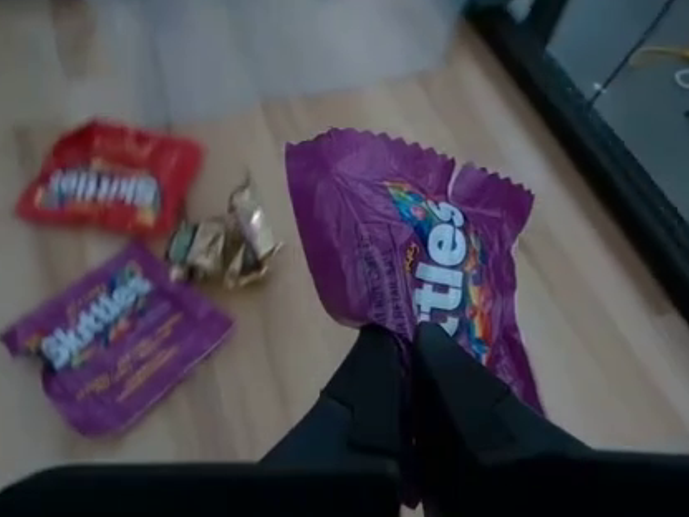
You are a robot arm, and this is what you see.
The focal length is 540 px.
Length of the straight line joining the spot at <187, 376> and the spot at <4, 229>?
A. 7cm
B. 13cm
B

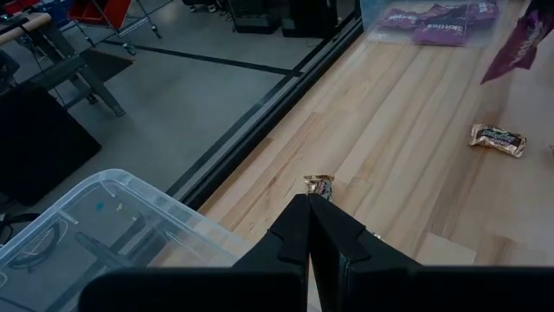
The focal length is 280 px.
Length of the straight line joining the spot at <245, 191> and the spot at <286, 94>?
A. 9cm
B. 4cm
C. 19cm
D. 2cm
C

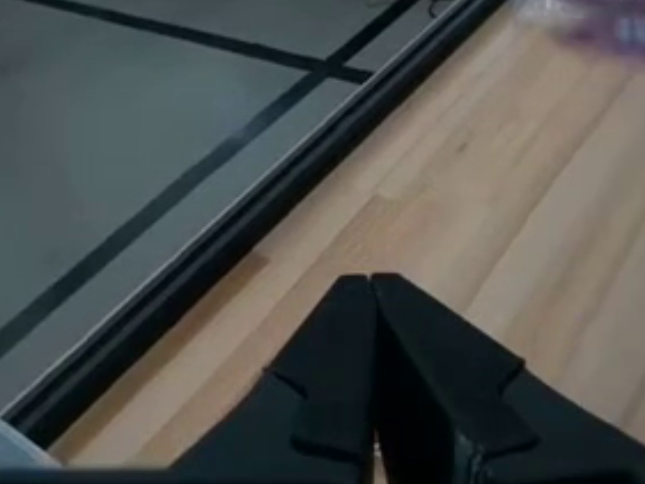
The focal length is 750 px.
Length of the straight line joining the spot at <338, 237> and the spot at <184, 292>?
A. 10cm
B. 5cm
A

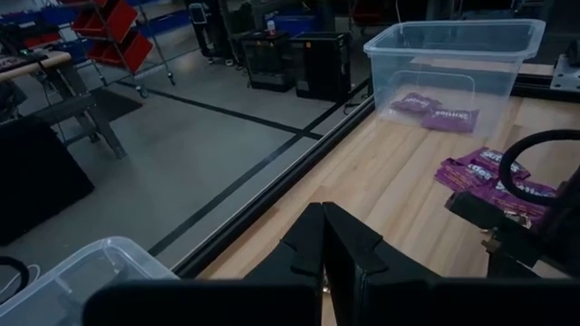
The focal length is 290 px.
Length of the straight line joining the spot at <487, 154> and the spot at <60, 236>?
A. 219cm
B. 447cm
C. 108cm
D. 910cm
A

